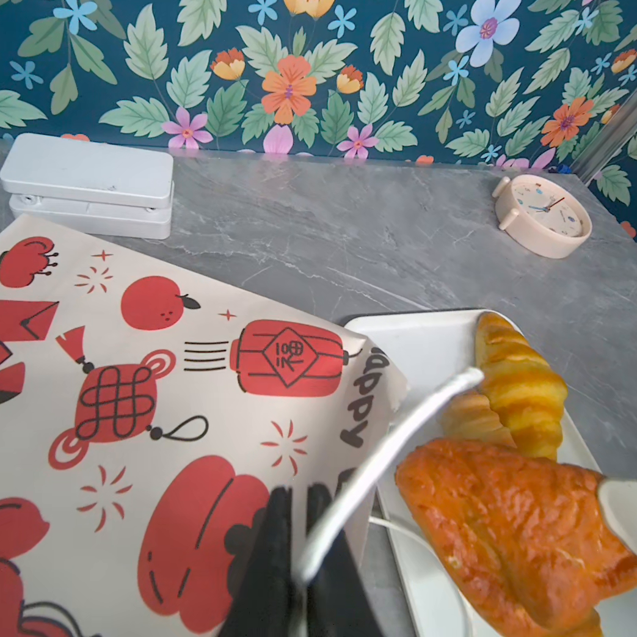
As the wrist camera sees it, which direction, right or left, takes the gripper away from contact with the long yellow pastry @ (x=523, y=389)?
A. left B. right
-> A.
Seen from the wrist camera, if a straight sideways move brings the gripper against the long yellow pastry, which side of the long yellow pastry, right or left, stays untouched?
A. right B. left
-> A.
